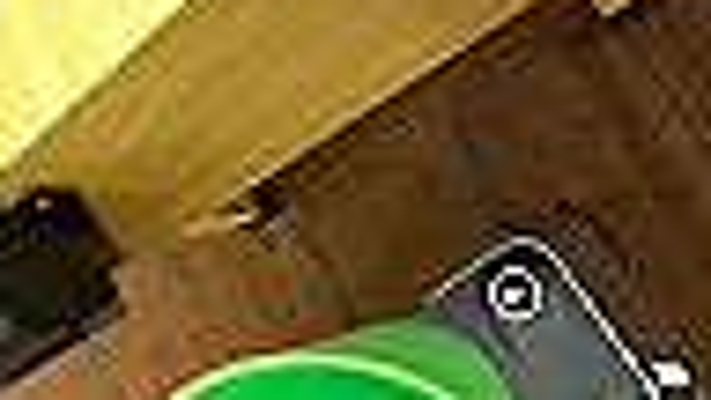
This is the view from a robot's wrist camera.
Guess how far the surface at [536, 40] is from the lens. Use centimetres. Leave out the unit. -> 89.5
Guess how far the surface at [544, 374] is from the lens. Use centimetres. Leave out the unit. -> 62.3
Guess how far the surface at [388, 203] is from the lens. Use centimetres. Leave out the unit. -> 104.5
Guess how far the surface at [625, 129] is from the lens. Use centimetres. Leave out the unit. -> 82.9
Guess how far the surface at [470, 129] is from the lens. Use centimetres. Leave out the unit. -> 95.6
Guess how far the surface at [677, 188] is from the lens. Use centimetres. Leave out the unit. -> 79.5
